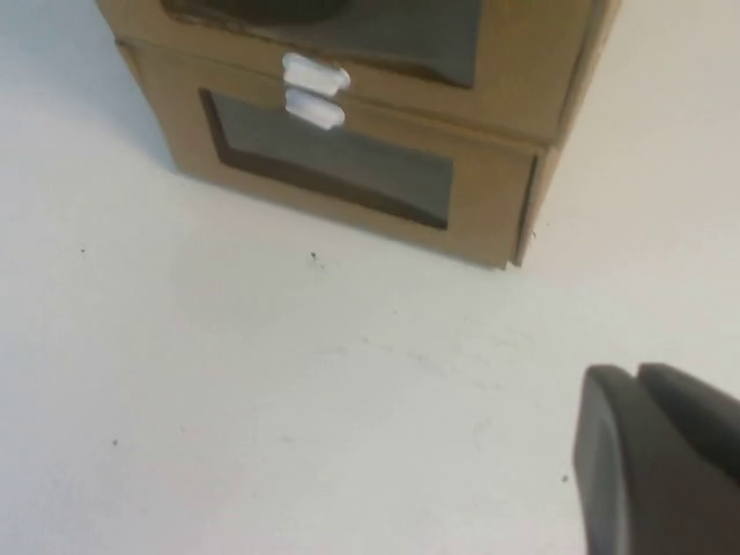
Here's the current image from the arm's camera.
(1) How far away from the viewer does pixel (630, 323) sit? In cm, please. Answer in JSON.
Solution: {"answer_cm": 48.8}
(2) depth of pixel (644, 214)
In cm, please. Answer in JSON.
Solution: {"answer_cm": 52.6}
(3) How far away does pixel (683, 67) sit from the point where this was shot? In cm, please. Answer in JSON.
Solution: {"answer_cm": 58.5}
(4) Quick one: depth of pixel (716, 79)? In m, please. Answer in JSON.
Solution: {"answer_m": 0.575}
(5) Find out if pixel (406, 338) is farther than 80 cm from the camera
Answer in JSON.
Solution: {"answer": false}
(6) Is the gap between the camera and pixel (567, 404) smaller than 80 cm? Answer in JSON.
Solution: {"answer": true}
